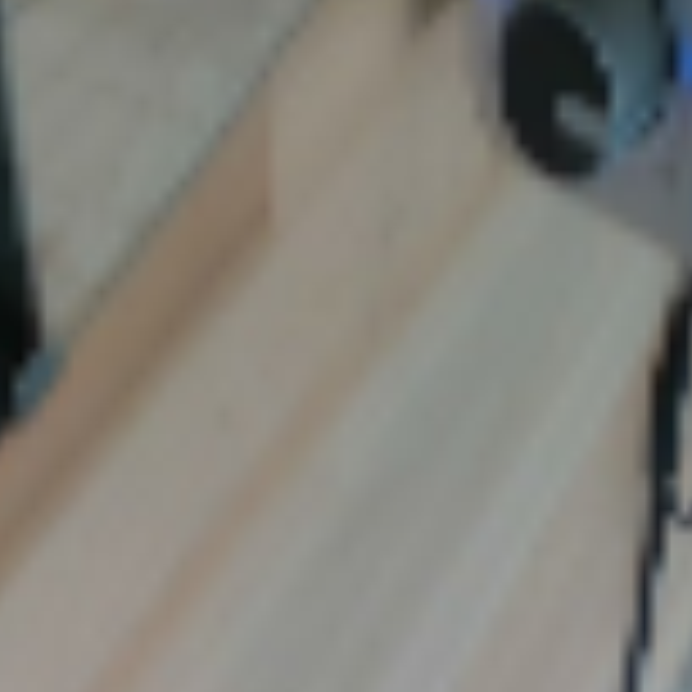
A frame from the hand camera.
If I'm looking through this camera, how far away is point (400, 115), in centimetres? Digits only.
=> 41.5
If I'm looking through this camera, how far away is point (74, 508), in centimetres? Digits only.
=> 33.4
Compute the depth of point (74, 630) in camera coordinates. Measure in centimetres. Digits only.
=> 34.5
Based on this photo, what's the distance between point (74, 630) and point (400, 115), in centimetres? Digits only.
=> 13.0
